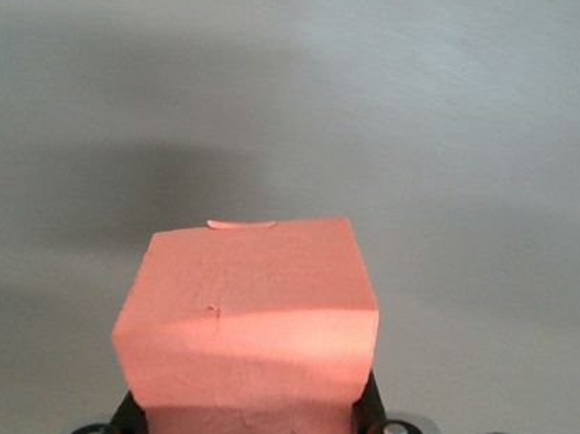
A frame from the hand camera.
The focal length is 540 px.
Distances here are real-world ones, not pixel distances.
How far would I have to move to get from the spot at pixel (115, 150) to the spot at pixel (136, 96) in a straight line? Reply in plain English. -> In the real scene, the spot at pixel (115, 150) and the spot at pixel (136, 96) are separated by 0.035 m, point to point.
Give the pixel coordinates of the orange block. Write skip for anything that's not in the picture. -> (246, 318)
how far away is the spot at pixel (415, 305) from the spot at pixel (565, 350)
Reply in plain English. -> Between the spot at pixel (565, 350) and the spot at pixel (415, 305), the distance is 0.107 m.
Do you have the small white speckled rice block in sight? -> Nope.
